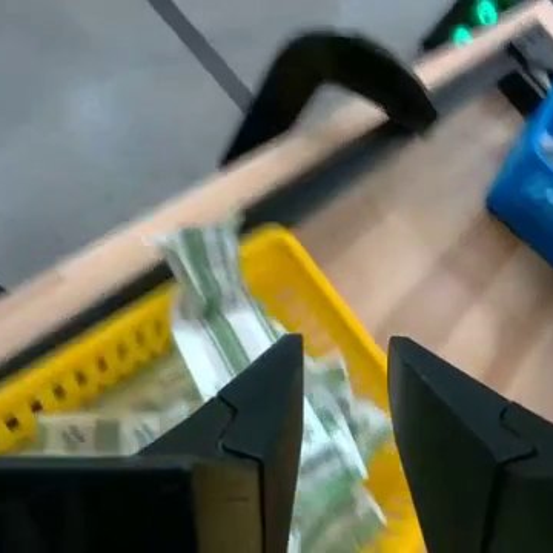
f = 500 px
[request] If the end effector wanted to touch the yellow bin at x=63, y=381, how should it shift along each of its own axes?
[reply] left 7.9 cm, down 2.0 cm, forward 2.6 cm
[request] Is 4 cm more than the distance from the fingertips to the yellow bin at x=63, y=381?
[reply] no
